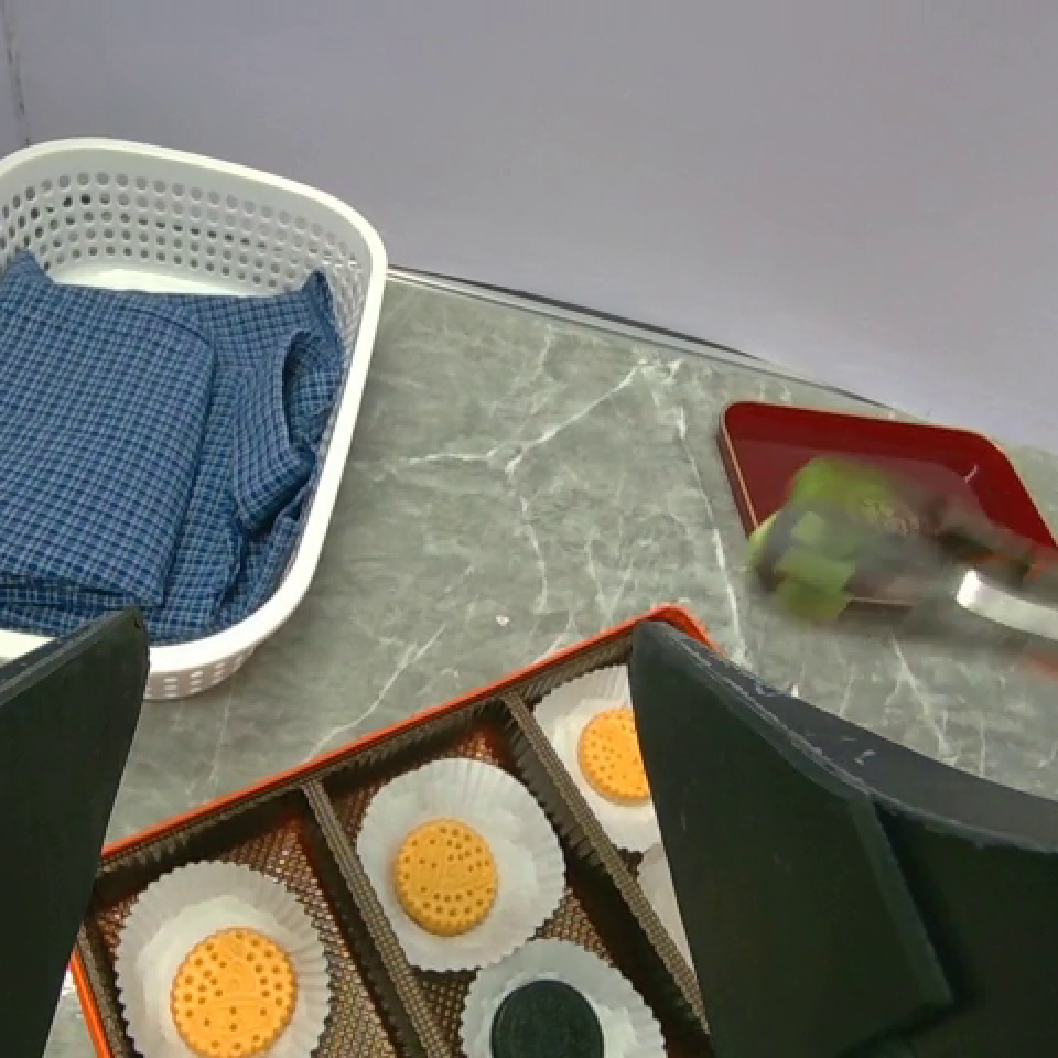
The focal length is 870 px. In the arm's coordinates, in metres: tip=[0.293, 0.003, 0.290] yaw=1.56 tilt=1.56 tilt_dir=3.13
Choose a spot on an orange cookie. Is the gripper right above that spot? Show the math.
Orange cookie: at (234, 986)
Spot straight below the gripper: (269, 972)
Gap right in the image ≈ -0.013 m
Gap up in the image ≈ -0.006 m
Image right, in the arm's axes = (cos(yaw), sin(yaw)) = (cos(1.56), sin(1.56)) = (0.011, 1.000)
Image up, in the arm's axes = (-sin(yaw), cos(yaw)) = (-1.000, 0.011)
Move = gap right × image right + gap up × image up = -0.013 × (0.011, 1.000) + (-0.006) × (-1.000, 0.011) = (0.006, -0.013) m
Target = tip + move = (0.293, 0.003) + (0.006, -0.013) = (0.299, -0.010) m
Distance to move = √(0.006² + (-0.013)²) = 0.014 m
Lined up (within 0.02 m)? 0.014 < 0.02, so yes
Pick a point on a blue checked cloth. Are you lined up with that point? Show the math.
Blue checked cloth: at (111, 446)
Spot straight below the gripper: (269, 972)
Gap right in the image ≈ -0.113 m
Gap up in the image ≈ 0.234 m
Image right, in the arm's axes = (cos(yaw), sin(yaw)) = (cos(1.56), sin(1.56)) = (0.011, 1.000)
Image up, in the arm's axes = (-sin(yaw), cos(yaw)) = (-1.000, 0.011)
Move = gap right × image right + gap up × image up = -0.113 × (0.011, 1.000) + 0.234 × (-1.000, 0.011) = (-0.235, -0.110) m
Target = tip + move = (0.293, 0.003) + (-0.235, -0.110) = (0.058, -0.107) m
Distance to move = √((-0.235)² + (-0.110)²) = 0.259 m
Lined up (within 0.02 m)? 0.259 ≥ 0.02, so no
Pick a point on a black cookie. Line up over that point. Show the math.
Black cookie: at (543, 1019)
Spot straight below the gripper: (269, 972)
Gap right in the image ≈ 0.115 m
Gap up in the image ≈ -0.012 m
Image right, in the arm's axes = (cos(yaw), sin(yaw)) = (cos(1.56), sin(1.56)) = (0.011, 1.000)
Image up, in the arm's axes = (-sin(yaw), cos(yaw)) = (-1.000, 0.011)
Move = gap right × image right + gap up × image up = 0.115 × (0.011, 1.000) + (-0.012) × (-1.000, 0.011) = (0.013, 0.115) m
Target = tip + move = (0.293, 0.003) + (0.013, 0.115) = (0.306, 0.118) m
Distance to move = √(0.013² + 0.115²) = 0.116 m
Lined up before moving (within 0.02 m)? 0.116 ≥ 0.02, so no
